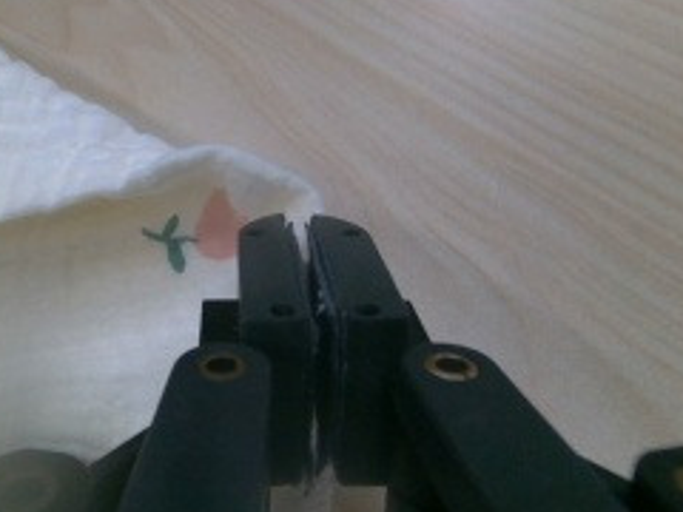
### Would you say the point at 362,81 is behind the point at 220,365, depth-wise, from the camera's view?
yep

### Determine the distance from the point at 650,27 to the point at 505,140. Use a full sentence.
distance from the point at 650,27 to the point at 505,140 is roughly 5.2 cm

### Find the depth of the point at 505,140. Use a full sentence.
The point at 505,140 lies at roughly 15.2 cm from the camera.

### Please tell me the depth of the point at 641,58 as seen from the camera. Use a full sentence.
From where the picture was taken, the point at 641,58 is about 16.2 cm away.

